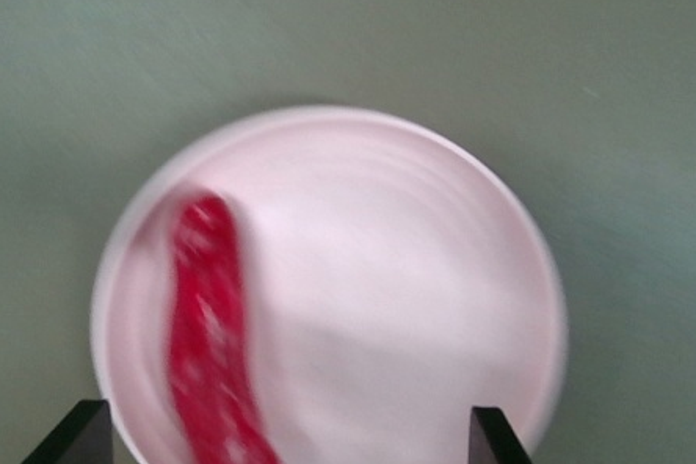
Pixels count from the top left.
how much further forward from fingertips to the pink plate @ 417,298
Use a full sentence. Projected onto the approach axis, the distance from the fingertips to the pink plate @ 417,298 comes to 4.6 inches.
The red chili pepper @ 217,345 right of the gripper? No
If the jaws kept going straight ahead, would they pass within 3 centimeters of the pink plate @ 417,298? No
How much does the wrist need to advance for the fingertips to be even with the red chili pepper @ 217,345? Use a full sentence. The approach-axis offset between the TCP and the red chili pepper @ 217,345 is 3.6 inches.
